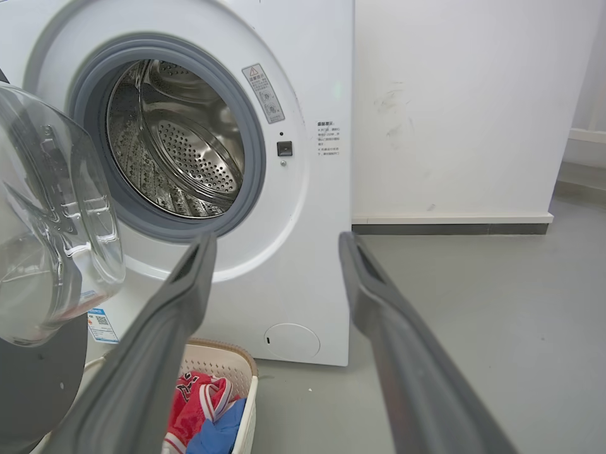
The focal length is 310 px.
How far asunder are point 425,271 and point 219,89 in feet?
2.658

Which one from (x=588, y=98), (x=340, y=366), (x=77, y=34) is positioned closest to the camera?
(x=77, y=34)

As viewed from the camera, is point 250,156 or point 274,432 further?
point 274,432

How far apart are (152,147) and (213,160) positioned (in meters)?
0.184

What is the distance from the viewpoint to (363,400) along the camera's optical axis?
2.069 ft

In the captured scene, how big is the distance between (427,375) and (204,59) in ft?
1.529

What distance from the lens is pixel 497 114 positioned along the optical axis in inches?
37.59

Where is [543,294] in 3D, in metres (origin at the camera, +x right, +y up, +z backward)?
(0.634, -0.179, -0.872)

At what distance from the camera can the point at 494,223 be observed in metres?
1.116

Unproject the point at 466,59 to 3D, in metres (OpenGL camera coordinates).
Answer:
(0.449, 0.465, -0.891)

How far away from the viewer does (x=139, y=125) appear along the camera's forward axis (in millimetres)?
834

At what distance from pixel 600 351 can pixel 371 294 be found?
3.001 ft

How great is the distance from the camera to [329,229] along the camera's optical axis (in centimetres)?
50.2

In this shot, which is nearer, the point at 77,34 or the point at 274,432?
the point at 77,34

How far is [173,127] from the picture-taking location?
2.806 feet

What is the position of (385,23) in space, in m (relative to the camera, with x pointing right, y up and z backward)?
(0.224, 0.560, -0.863)

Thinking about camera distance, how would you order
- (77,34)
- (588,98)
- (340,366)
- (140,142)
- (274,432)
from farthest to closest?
(588,98)
(140,142)
(340,366)
(274,432)
(77,34)

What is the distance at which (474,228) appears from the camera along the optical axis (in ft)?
3.715

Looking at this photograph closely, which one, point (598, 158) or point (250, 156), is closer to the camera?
point (250, 156)

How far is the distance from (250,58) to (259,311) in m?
0.441

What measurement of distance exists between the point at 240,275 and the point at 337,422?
33.3 cm

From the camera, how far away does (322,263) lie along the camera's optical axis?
536mm

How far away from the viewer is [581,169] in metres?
1.406
